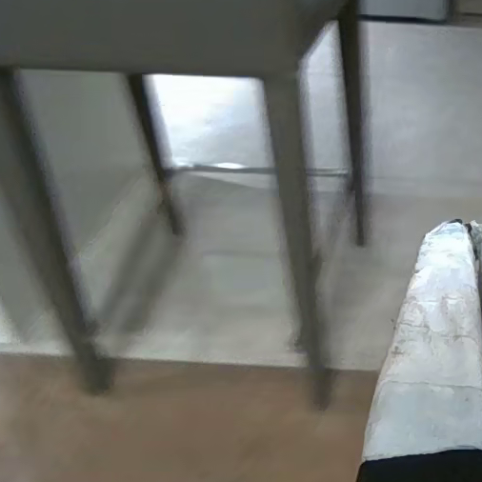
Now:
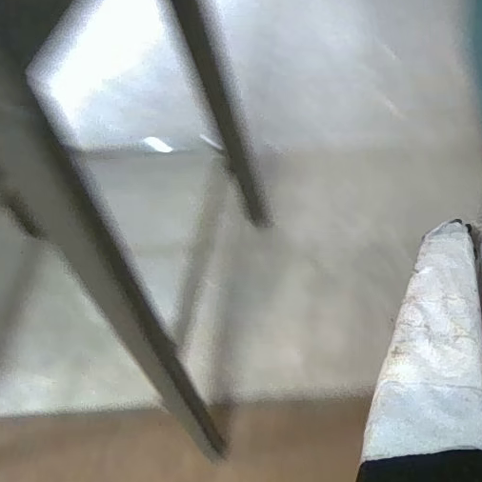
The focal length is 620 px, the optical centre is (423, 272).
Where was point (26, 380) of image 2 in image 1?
[166, 336]
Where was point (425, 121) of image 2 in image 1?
out of view
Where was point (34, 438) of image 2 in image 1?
[171, 379]
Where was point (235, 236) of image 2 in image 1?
[345, 252]
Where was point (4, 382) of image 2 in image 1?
[148, 335]
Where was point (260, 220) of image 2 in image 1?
[363, 242]
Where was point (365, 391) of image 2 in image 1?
hidden
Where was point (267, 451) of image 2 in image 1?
[361, 409]
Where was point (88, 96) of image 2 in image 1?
[221, 140]
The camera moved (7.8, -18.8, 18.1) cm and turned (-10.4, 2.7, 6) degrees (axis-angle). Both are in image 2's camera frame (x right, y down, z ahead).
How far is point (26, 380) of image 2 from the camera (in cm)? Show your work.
Match in image 1: (166, 336)
Lens distortion: too large to triangulate
Estimated depth ≈ 87.9 cm
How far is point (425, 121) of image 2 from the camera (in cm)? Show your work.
Match in image 1: out of view, so can't triangulate
Estimated depth ≈ 127.5 cm
